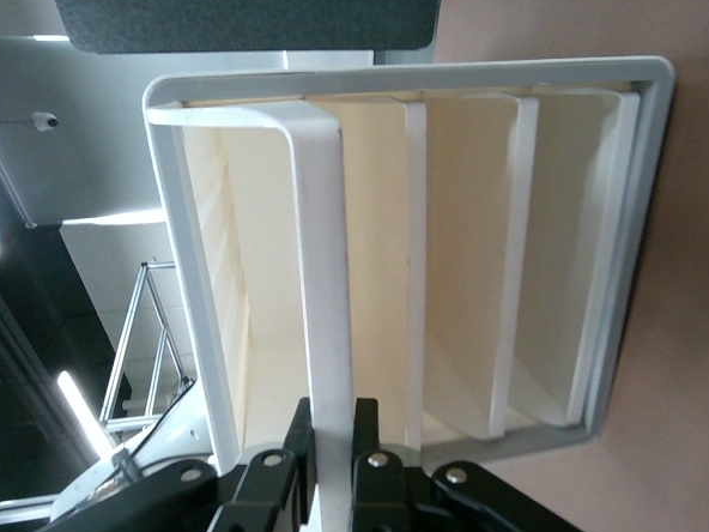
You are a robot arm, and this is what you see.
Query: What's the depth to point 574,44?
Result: Around 13.9 in.
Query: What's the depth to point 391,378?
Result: Around 14.4 in.
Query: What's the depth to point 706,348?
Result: Around 10.2 in.
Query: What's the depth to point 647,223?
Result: Around 11.6 in.
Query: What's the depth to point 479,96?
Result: Around 10.2 in.
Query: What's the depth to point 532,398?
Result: Around 14.9 in.
